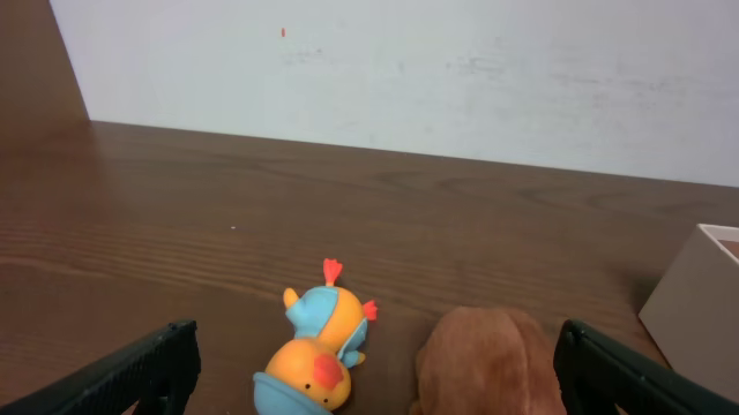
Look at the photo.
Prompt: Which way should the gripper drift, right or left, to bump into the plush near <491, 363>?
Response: right

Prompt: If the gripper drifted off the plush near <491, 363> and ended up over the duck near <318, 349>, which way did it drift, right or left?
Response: left

